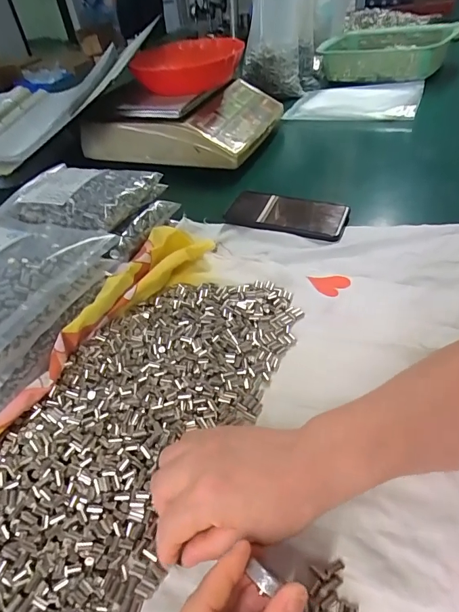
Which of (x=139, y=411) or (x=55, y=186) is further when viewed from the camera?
(x=55, y=186)

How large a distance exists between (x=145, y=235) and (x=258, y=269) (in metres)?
0.151

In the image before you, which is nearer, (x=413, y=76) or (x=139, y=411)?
(x=139, y=411)

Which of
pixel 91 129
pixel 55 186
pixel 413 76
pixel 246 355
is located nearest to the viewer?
pixel 246 355

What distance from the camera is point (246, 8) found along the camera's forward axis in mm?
1600

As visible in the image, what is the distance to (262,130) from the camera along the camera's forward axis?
0.755 meters

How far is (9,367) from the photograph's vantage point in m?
0.353

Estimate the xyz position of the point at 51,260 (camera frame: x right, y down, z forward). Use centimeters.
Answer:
(-16.8, -4.3, 38.0)

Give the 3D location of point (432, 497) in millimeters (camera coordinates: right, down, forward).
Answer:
(140, 132, 278)

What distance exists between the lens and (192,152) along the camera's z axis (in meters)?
0.688

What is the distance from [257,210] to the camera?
1.963 ft

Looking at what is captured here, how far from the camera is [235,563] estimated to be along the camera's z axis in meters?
0.215

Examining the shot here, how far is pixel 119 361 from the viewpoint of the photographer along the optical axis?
38.3cm

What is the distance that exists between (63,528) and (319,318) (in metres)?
0.286

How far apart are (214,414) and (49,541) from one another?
0.477 feet

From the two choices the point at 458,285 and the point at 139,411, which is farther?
the point at 458,285

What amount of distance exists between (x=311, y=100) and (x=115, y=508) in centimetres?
90.6

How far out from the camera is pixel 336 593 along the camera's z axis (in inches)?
9.62

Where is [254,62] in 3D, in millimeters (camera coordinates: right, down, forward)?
(58, -572, 947)

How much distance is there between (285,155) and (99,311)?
1.871ft

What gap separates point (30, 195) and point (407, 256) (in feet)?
1.501

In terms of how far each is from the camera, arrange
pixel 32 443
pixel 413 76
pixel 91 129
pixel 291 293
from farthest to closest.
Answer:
pixel 413 76
pixel 91 129
pixel 291 293
pixel 32 443

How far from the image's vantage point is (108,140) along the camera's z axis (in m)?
0.749
